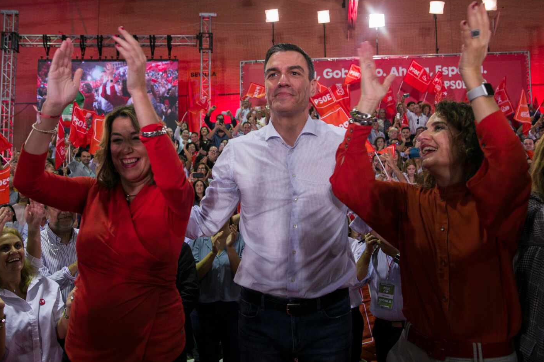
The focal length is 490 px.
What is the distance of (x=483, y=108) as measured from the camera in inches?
57.6

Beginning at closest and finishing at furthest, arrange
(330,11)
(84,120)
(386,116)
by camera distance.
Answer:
(84,120) → (386,116) → (330,11)

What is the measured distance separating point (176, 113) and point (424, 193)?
36.8 ft

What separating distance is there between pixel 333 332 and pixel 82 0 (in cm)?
1484

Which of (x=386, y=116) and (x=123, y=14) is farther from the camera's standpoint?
(x=123, y=14)

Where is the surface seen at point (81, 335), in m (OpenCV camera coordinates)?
(-0.68, 0.55, 1.74)

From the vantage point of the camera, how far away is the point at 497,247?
63.5 inches

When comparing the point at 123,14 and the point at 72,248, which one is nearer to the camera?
the point at 72,248

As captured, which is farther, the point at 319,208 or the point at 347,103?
the point at 347,103

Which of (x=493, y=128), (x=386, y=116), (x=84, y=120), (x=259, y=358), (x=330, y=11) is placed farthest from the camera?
(x=330, y=11)

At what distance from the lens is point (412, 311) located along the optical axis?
173 cm

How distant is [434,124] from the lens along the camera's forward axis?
1833 mm

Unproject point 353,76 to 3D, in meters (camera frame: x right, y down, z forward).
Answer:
(1.88, -2.40, 11.23)

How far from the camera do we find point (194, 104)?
458 inches

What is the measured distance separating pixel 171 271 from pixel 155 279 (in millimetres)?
75

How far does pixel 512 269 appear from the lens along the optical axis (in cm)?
173

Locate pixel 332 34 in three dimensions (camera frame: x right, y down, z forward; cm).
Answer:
(170, -411, 1363)

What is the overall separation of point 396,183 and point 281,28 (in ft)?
41.6

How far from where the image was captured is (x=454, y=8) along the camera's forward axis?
43.4 feet

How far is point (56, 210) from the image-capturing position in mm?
3182

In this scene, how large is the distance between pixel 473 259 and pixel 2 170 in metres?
3.03

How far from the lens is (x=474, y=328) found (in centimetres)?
158

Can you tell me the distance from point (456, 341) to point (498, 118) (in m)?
0.74
